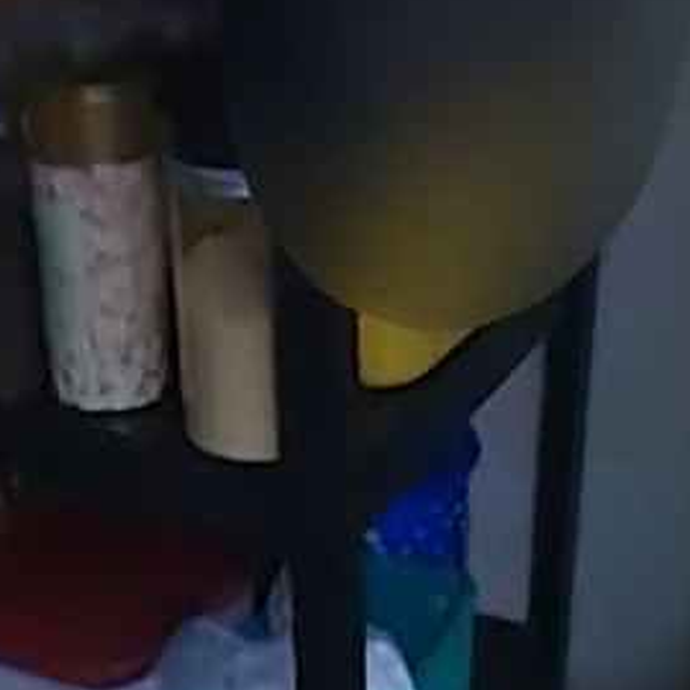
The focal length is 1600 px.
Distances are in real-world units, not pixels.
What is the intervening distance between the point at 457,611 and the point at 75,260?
34.7 centimetres

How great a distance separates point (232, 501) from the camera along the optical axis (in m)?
0.861

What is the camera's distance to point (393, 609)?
3.394 feet

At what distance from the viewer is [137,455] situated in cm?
87.0

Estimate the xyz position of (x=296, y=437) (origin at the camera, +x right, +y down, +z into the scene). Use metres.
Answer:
(-0.025, 0.048, 0.824)

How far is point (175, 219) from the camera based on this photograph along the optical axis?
0.809 meters

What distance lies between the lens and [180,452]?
85.5 centimetres

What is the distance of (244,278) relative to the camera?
779 millimetres

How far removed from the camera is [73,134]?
0.845 m

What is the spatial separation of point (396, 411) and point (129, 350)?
0.473ft

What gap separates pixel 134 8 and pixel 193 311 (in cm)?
25.8

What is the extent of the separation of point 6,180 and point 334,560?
10.10 inches

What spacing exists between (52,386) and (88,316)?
0.157ft

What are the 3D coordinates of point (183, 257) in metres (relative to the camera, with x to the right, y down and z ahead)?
(-0.080, -0.042, 0.812)

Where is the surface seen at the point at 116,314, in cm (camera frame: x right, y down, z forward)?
(-11.8, -1.5, 84.7)

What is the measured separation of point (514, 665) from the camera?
1.306m

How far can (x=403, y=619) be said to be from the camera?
3.372 ft

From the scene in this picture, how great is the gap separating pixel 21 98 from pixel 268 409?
8.36 inches
